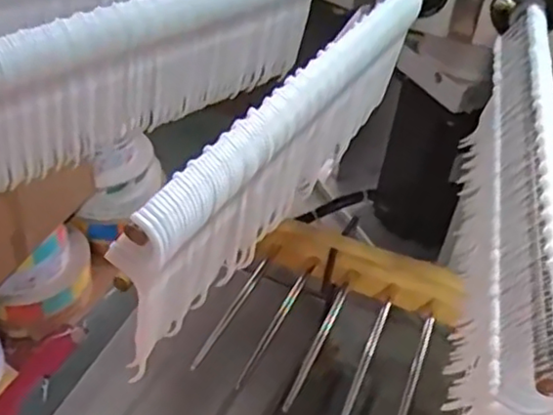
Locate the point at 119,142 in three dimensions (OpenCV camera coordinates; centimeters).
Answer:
(-7.6, -3.2, 31.6)

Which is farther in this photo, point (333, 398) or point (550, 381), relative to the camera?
point (333, 398)

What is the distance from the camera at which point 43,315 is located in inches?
65.70

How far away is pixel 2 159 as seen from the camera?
0.883 feet

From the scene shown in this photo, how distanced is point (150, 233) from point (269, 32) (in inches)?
7.94

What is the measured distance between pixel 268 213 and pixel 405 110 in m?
0.362

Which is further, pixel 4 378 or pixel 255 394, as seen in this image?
pixel 4 378

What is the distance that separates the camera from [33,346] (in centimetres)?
166.4

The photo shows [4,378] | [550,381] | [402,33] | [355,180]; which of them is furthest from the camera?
[4,378]

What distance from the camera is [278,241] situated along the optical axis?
46.8cm

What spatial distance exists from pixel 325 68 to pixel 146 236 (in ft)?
0.368

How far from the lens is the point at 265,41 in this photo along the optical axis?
0.352 metres

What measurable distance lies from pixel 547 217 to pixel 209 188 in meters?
0.095

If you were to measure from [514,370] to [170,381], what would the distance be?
0.391m

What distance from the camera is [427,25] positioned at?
34.4 cm

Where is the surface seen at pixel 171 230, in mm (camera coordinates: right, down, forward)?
(-29, 7, 182)

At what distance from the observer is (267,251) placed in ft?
1.542

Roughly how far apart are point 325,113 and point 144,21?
0.088 metres

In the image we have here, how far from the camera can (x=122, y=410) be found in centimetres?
47.9

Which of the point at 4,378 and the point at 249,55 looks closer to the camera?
the point at 249,55

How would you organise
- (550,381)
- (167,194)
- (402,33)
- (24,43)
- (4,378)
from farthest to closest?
(4,378) > (402,33) > (24,43) > (167,194) > (550,381)

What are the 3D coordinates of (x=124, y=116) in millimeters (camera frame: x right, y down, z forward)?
(-72, -43, 306)

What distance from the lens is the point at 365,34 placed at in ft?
0.923
